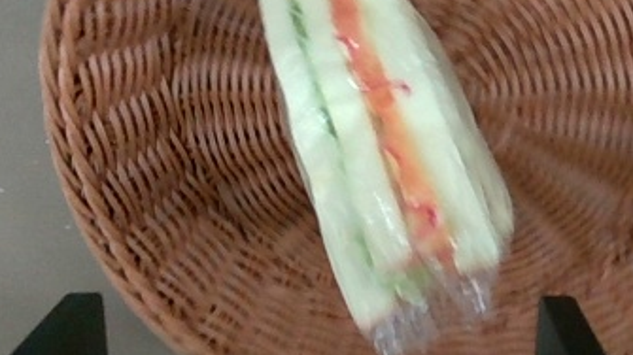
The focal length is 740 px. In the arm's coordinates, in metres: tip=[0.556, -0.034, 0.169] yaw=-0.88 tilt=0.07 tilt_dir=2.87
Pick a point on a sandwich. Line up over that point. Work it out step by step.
Sandwich: at (376, 129)
Where the gripper would land: (349, 208)
Offset right in the image ≈ 0.007 m
Offset up in the image ≈ 0.020 m
Image right, in the arm's axes = (cos(yaw), sin(yaw)) = (cos(-0.88), sin(-0.88)) = (0.637, -0.771)
Image up, in the arm's axes = (-sin(yaw), cos(yaw)) = (0.771, 0.637)
Move = offset right × image right + offset up × image up = 0.007 × (0.637, -0.771) + 0.020 × (0.771, 0.637) = (0.020, 0.007) m
Target = tip + move = (0.556, -0.034) + (0.020, 0.007) = (0.576, -0.027) m
Distance to move = √(0.020² + 0.007²) = 0.021 m
Lined up to begin with (within 0.02 m)? 0.021 ≥ 0.02, so no
